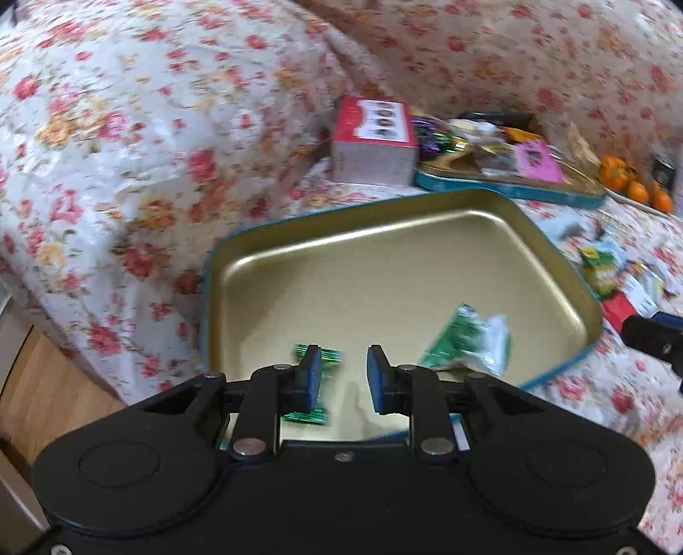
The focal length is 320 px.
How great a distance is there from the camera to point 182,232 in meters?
0.208

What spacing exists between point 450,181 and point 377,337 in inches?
8.64

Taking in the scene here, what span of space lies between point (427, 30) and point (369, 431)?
489mm

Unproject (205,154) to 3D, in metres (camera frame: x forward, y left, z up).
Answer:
(0.208, 0.103, 0.092)

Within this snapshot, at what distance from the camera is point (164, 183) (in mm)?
180

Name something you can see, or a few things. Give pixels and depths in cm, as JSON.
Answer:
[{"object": "red-topped box", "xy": [372, 145], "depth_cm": 34.9}, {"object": "green-and-white snack packet", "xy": [470, 337], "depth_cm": 20.4}, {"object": "green wrapped candy", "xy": [329, 354], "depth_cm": 22.9}]

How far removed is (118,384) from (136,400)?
0.058 ft

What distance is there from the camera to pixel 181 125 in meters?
0.192

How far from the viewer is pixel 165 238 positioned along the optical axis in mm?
193

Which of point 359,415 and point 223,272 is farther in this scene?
point 223,272

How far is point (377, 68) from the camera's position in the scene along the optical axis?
0.414m

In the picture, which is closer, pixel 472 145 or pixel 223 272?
pixel 223 272

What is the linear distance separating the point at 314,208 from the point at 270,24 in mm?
243

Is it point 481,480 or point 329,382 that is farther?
point 329,382

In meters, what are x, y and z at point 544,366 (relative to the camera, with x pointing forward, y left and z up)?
(0.213, -0.161, -0.072)

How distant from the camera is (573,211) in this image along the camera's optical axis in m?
0.346

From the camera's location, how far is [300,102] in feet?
1.054

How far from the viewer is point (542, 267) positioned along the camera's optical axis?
0.906 feet
